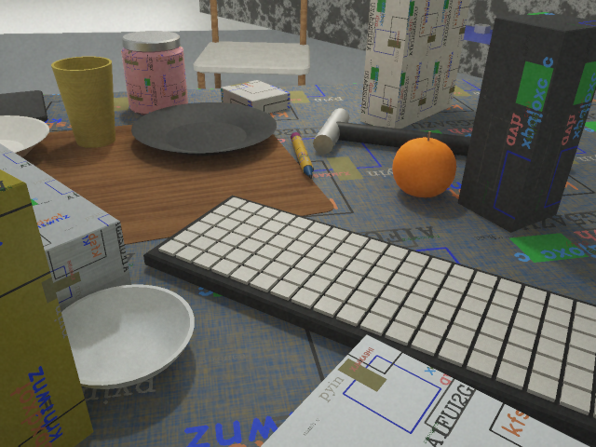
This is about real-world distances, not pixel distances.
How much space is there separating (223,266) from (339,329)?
0.375 ft

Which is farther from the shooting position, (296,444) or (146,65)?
(146,65)

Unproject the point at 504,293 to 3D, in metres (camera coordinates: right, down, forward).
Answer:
(0.161, 0.055, 0.410)

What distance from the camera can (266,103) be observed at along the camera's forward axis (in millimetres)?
801

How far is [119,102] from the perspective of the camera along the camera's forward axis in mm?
842

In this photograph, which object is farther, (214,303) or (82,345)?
(214,303)

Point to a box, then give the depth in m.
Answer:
[257,96], 0.800 m

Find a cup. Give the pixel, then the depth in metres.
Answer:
(88, 98), 0.643 metres

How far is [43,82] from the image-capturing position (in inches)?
129.19

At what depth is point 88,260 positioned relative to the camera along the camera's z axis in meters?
0.38

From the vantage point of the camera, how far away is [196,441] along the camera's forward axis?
0.31 m

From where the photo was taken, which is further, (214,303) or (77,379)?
(214,303)

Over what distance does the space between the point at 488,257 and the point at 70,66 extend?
0.56m

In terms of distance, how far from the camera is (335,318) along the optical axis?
385mm

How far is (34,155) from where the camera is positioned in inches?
25.90

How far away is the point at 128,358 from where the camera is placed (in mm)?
361

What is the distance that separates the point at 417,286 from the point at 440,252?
0.283 ft

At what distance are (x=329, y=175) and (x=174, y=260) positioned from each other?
24.8 centimetres

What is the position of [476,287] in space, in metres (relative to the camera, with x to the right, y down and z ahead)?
(0.142, 0.051, 0.416)
